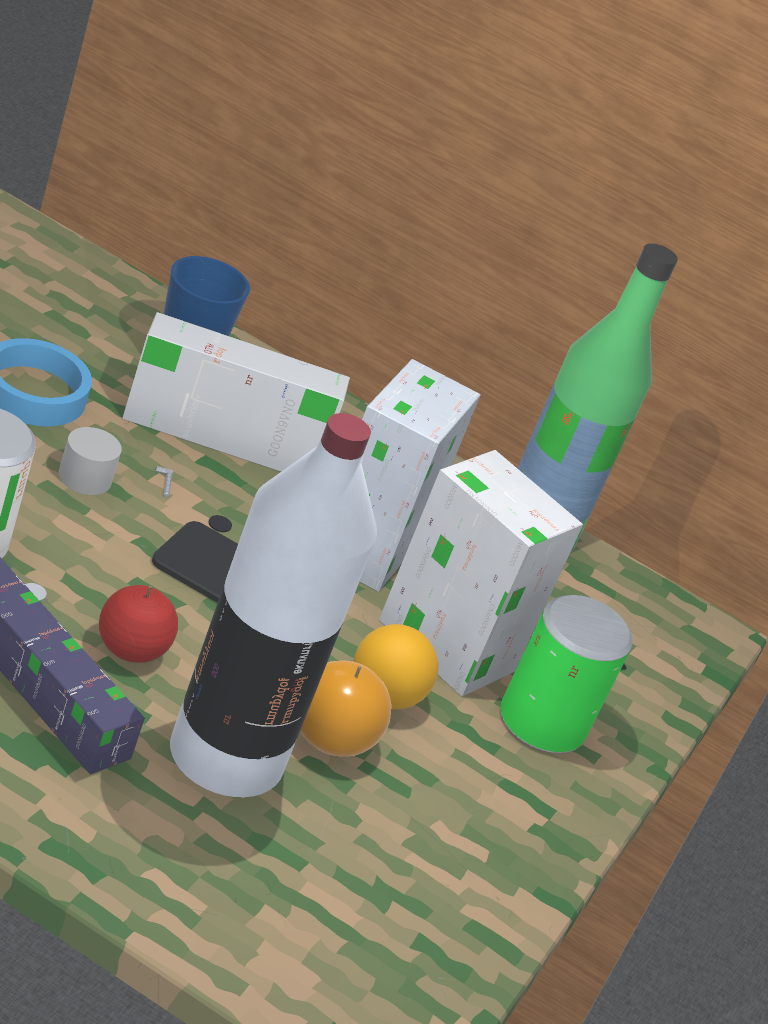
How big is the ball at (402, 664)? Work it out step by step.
Physical span ≈ 6.4 cm
Edge pixels: (375, 630), (426, 695)
Span in the image = √((426 − 375)² + (695 − 630)²) = 83 px
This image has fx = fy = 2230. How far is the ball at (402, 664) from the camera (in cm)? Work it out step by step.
Distance = focal length × physical span ÷ span in the image = 2230 × 6.4 ÷ 83 = 172.0 cm
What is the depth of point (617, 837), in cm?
172.0
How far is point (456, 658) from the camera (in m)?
1.786
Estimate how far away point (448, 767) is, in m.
1.723
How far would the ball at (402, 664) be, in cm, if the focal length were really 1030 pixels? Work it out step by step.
Distance = focal length × physical span ÷ span in the image = 1030 × 6.4 ÷ 83 = 79.4 cm
